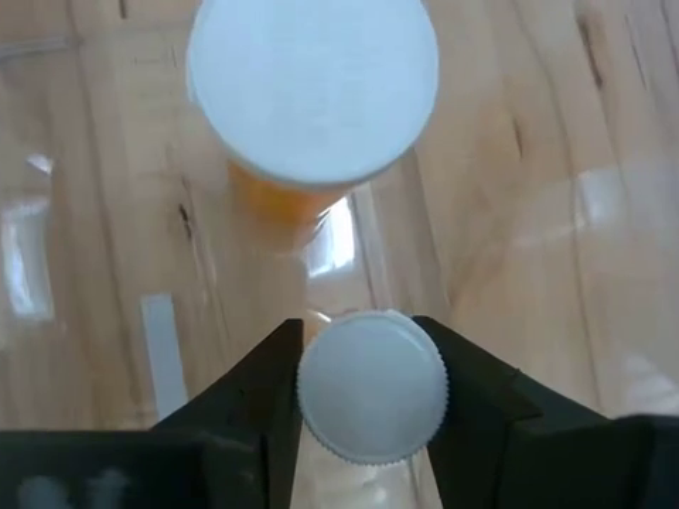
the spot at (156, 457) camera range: 3.9 centimeters.
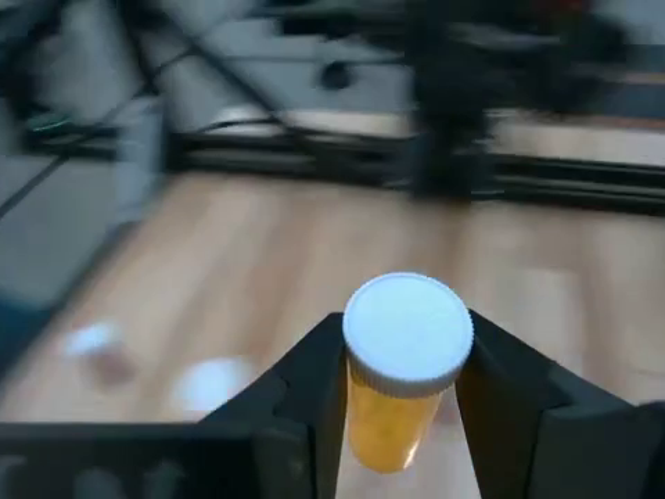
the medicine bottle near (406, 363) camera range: 8.6 centimeters.
